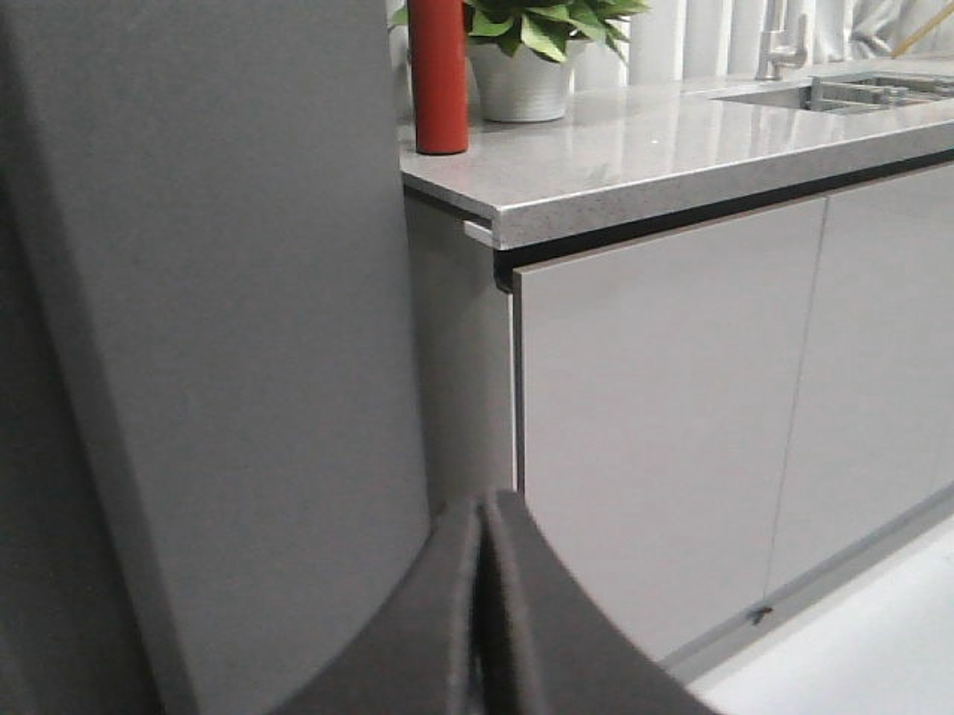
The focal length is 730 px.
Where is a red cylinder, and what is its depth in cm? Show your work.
Location: (438, 75)
Edges: (412, 78), (465, 76)
Apparent span = √((465 - 412)² + (78 - 76)²) = 53 px
Physical span ≈ 6.7 cm
Distance from the camera = focal length · physical span / apparent span = 730 · 6.7 / 53 = 92.3 cm
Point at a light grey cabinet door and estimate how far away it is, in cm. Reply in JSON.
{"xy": [656, 416], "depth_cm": 92.3}
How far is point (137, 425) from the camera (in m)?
0.522
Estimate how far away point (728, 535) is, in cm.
112.3
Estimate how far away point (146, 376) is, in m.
0.516
